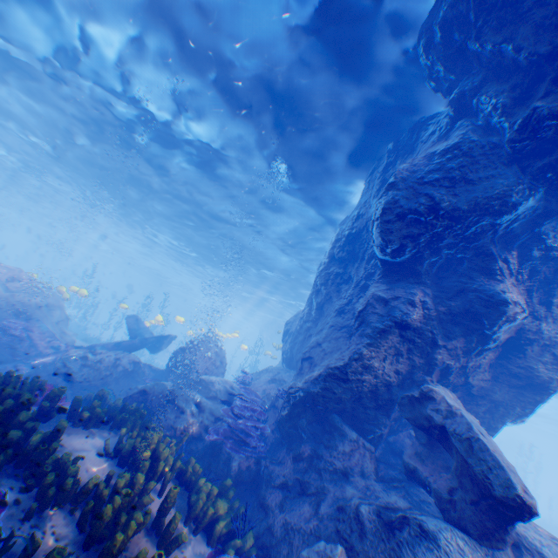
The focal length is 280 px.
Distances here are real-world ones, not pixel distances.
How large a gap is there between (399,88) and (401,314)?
6409mm

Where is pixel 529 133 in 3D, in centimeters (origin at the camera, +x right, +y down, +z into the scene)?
(471, -273, 525)

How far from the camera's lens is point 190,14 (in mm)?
8227

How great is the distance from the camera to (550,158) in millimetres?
5543

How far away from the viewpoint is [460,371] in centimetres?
749

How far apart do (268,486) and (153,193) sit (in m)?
19.8

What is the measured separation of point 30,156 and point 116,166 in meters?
10.1

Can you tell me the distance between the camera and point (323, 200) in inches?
546

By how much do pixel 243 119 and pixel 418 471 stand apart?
40.7 ft

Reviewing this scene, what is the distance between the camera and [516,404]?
8.09m

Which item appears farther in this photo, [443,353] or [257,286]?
[257,286]

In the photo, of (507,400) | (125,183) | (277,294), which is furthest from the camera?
(277,294)

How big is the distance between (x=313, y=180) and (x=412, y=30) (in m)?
6.43

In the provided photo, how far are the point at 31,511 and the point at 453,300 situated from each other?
899cm

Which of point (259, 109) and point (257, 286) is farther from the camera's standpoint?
point (257, 286)

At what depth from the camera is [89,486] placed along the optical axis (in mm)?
4348

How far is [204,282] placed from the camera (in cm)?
4247

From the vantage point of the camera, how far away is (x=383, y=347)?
7023 mm

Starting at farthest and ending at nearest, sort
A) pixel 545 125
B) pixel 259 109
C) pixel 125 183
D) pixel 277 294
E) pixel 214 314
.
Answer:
pixel 214 314
pixel 277 294
pixel 125 183
pixel 259 109
pixel 545 125

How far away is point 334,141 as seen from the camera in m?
10.4

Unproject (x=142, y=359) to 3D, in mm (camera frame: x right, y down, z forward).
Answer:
(-16949, 10018, 34656)

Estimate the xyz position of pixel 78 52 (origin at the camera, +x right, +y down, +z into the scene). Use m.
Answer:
(-7.98, -8.98, 11.08)

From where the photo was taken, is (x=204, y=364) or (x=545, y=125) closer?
(x=545, y=125)
